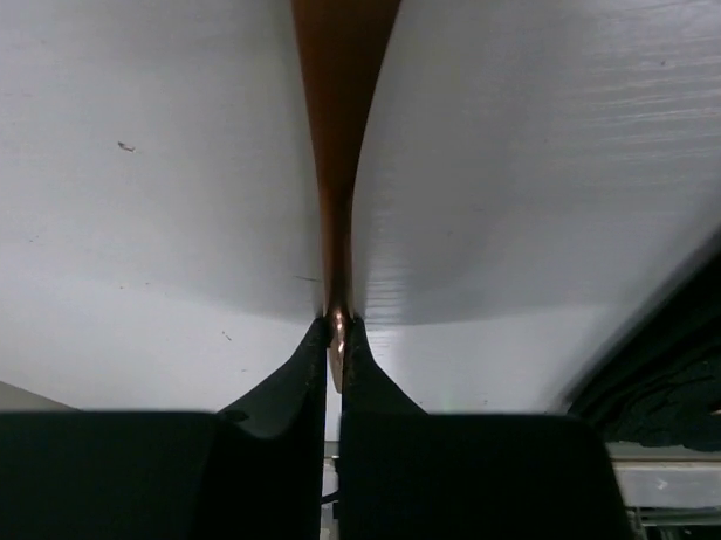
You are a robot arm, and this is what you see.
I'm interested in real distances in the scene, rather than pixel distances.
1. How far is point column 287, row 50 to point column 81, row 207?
63 mm.
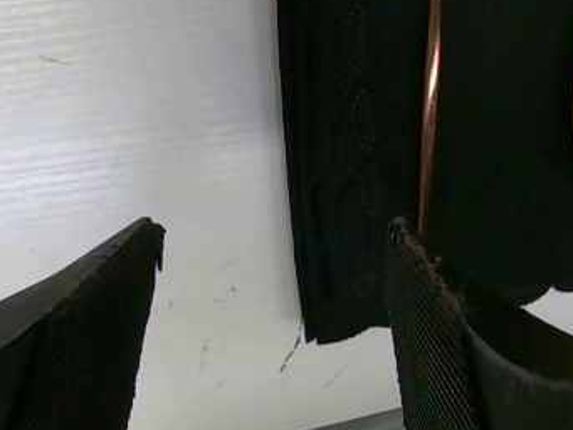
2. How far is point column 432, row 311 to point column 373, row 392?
321 mm.
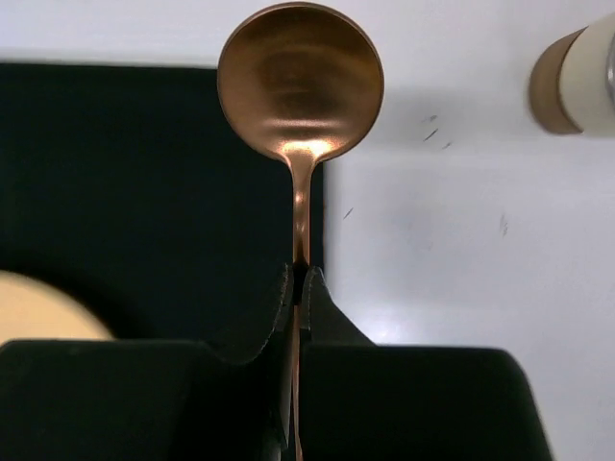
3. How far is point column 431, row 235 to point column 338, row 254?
70 mm.
